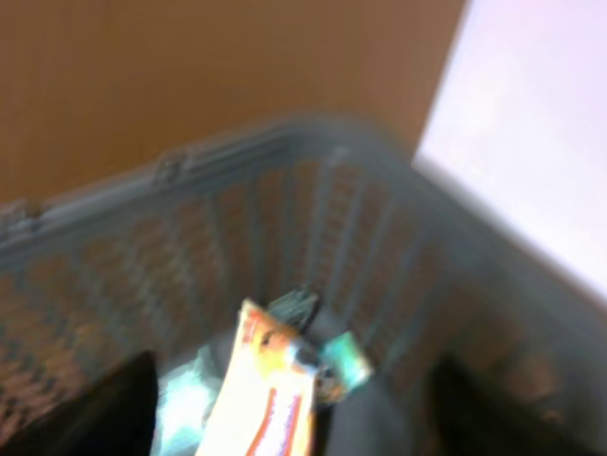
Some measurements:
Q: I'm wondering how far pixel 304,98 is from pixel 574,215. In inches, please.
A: Estimated: 15.6 inches.
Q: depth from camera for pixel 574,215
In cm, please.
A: I'd estimate 55.7 centimeters.
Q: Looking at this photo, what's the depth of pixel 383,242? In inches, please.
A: 14.4 inches or so.
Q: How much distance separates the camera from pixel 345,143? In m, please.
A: It's about 0.344 meters away.
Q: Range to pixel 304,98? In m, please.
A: Depth: 0.471 meters.
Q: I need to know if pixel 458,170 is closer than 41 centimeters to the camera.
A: no
